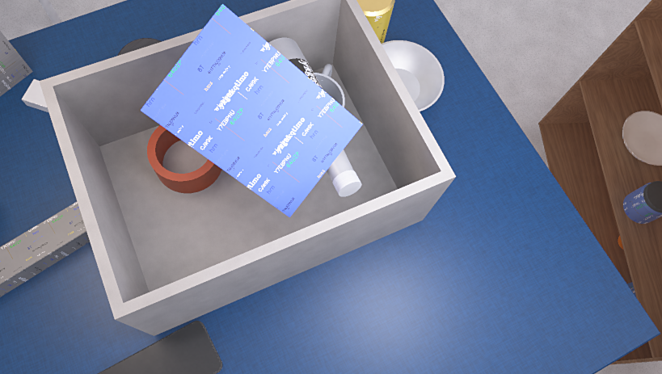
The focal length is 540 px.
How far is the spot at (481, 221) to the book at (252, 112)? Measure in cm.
38.5 centimeters
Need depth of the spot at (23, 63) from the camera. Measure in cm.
80.5 centimeters
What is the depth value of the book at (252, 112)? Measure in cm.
60.4 centimeters
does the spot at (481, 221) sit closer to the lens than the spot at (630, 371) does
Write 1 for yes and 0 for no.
1
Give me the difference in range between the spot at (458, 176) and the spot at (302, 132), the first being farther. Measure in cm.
19.2 centimeters
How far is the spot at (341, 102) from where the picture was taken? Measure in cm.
77.1 centimeters
